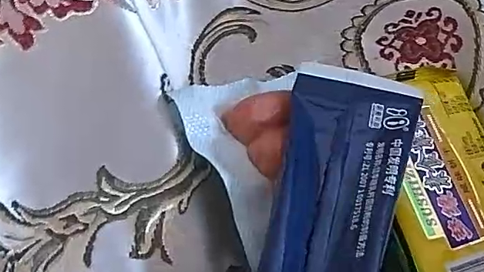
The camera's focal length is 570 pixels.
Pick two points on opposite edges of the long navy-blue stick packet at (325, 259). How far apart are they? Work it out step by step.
True size ≈ 3.0 cm
Edge pixels: (263, 247), (378, 270)
Apparent size = sqrt((378 - 263)^2 + (270 - 247)^2) = 117 px
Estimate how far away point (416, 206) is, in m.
0.184
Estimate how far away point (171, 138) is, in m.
0.191
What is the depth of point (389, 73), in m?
0.228
